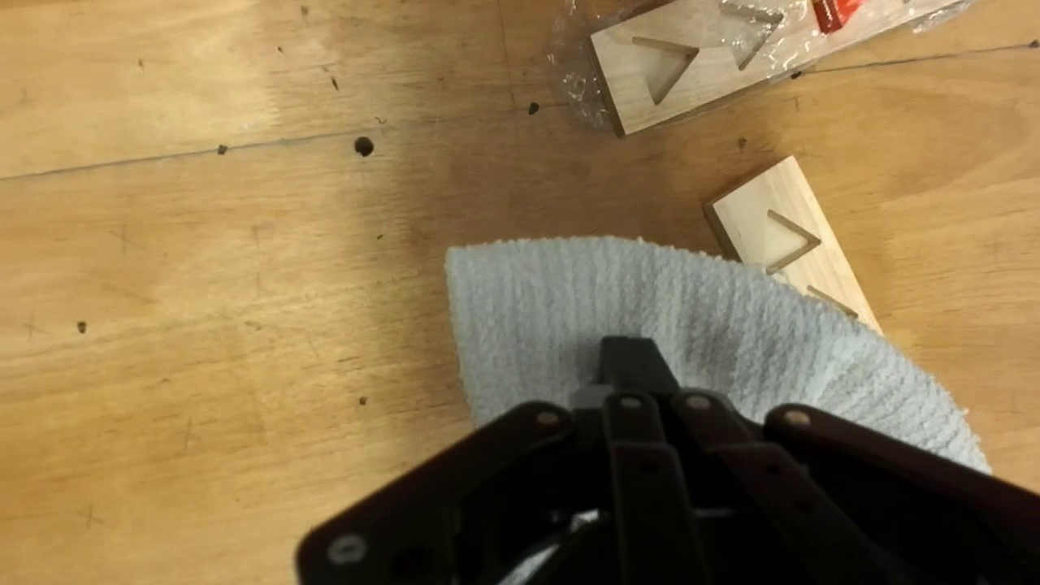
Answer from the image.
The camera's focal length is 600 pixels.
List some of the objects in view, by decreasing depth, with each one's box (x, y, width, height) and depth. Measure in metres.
wooden block with triangular slots: [706, 157, 176, 176]; 0.329 m
wooden block with triangular slots: [591, 0, 371, 136]; 0.308 m
clear plastic wrap: [547, 0, 426, 129]; 0.308 m

